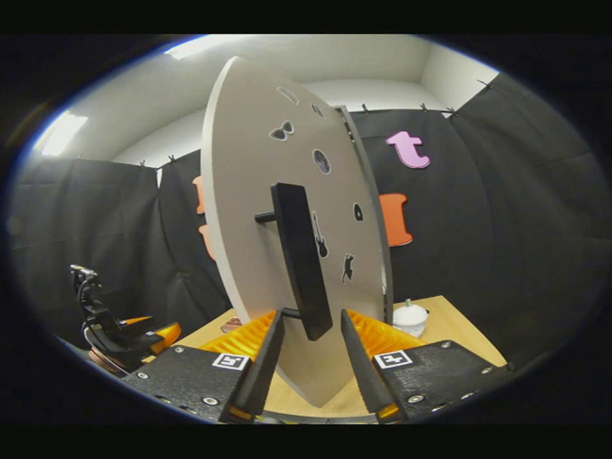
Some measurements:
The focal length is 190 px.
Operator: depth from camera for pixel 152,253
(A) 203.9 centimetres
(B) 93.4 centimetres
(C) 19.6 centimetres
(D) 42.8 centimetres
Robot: B
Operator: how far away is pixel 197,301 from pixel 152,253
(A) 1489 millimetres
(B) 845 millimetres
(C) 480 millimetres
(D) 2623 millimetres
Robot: C
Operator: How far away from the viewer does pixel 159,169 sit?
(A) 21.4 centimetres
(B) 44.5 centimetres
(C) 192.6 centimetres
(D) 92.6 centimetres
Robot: D
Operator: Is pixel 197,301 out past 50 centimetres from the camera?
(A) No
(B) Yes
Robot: B
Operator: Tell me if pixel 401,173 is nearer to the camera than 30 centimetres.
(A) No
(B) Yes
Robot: A
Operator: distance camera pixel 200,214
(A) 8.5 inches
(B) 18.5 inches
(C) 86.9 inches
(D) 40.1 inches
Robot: D
